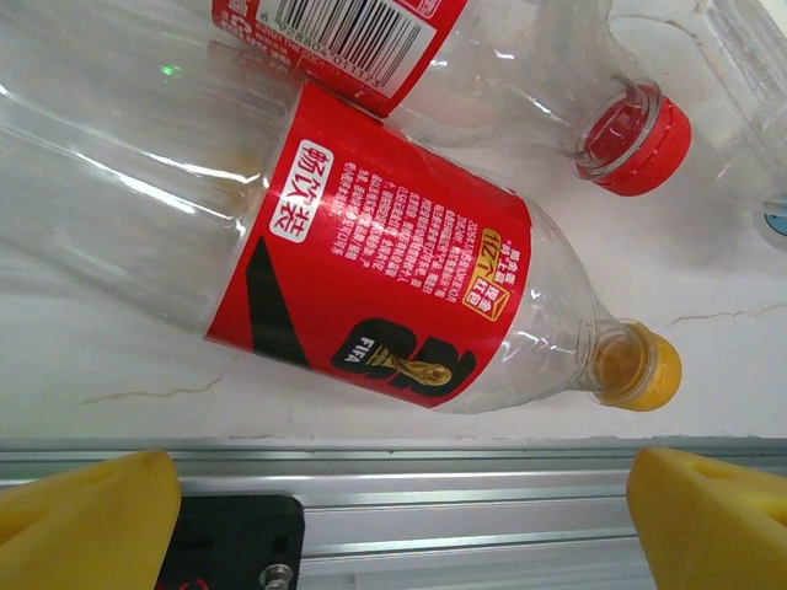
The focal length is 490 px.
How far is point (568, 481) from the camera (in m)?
0.233
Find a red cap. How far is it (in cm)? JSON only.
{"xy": [651, 150], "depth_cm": 13.7}
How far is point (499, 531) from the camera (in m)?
0.236
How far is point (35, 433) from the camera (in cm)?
17.0
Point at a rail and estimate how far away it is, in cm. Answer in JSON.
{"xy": [492, 523], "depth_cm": 23.1}
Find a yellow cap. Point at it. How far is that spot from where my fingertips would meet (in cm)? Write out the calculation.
Where the fingertips would meet: pixel (402, 474), depth: about 9.4 cm
Yellow cap: pixel (646, 369), depth: about 16.4 cm
Forward = object depth - fingertip depth = 16.4 - 9.4 = 7.0 cm
Right of the fingertips: about 8.5 cm
Down from the fingertips: about -0.9 cm
Straight-line distance = sqrt(forward^2 + right^2 + down^2) = sqrt(7.0^2 + 8.5^2 + (-0.9)^2) = 11.0 cm
